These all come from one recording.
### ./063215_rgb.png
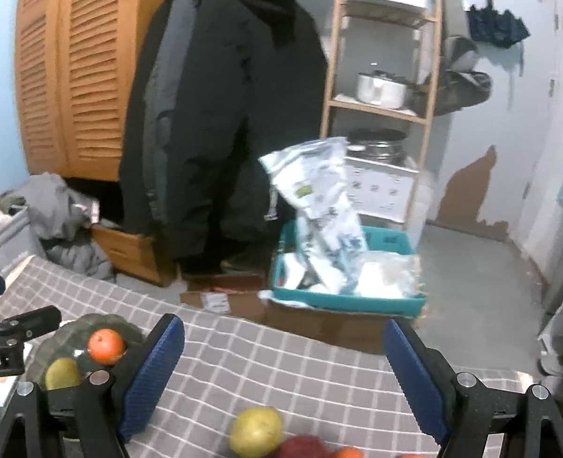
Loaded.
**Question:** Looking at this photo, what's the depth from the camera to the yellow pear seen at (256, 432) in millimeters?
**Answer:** 277 millimeters

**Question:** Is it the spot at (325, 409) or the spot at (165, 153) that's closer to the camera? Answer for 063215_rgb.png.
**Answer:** the spot at (325, 409)

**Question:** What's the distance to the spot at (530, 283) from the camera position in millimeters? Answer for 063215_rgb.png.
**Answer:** 1170 millimeters

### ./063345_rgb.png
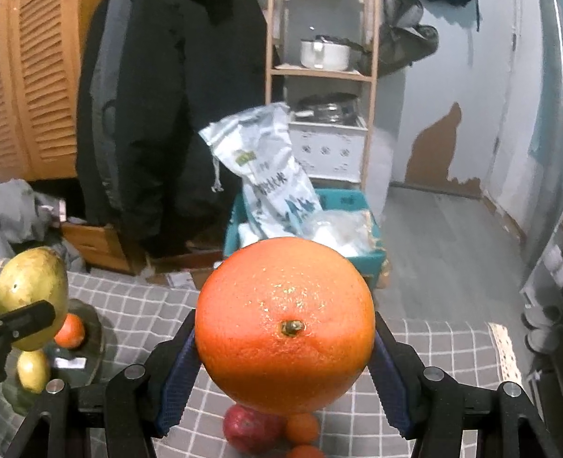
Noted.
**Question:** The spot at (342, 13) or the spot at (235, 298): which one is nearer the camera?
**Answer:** the spot at (235, 298)

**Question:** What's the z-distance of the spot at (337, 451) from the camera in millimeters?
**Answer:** 284 millimeters

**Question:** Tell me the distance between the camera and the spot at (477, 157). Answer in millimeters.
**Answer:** 1469 millimeters

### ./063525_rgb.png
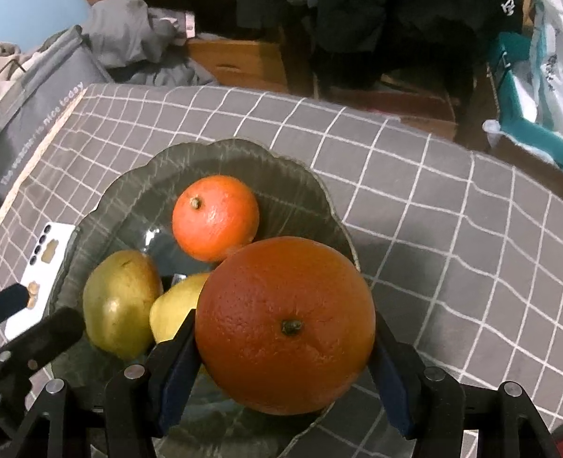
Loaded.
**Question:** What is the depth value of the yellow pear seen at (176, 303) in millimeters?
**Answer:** 154 millimeters

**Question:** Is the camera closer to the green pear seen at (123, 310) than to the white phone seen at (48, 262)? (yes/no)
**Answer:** yes

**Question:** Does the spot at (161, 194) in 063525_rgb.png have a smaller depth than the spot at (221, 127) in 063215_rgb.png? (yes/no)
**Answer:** yes

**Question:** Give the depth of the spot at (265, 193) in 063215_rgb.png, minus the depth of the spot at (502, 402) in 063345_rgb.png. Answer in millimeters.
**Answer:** 638 millimeters

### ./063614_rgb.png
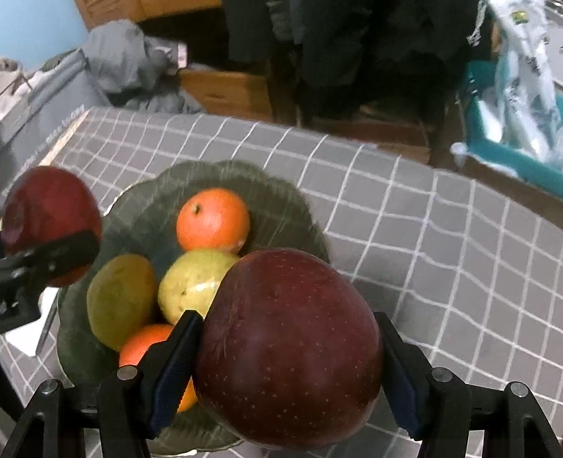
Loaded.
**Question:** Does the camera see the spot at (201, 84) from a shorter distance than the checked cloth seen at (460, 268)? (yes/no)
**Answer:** no

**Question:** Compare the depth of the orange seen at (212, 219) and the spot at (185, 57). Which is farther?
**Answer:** the spot at (185, 57)

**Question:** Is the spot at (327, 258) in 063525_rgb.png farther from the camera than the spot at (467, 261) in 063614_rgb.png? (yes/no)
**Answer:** no

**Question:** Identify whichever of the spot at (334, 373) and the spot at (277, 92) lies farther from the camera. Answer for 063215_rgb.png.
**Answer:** the spot at (277, 92)

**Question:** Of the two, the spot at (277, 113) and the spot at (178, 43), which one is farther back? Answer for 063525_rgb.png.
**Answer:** the spot at (178, 43)

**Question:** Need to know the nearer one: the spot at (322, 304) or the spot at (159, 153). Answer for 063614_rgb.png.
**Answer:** the spot at (322, 304)

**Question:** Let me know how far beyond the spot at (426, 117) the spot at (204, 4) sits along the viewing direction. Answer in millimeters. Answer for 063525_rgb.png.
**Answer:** 166 millimeters

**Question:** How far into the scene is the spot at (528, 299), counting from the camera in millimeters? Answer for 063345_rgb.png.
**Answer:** 895 millimeters

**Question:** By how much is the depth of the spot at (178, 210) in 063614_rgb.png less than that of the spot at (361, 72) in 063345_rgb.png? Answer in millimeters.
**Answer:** 528 millimeters

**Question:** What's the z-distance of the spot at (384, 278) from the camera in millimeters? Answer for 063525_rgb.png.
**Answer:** 176 millimeters

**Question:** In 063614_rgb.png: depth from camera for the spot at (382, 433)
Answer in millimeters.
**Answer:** 144 millimeters

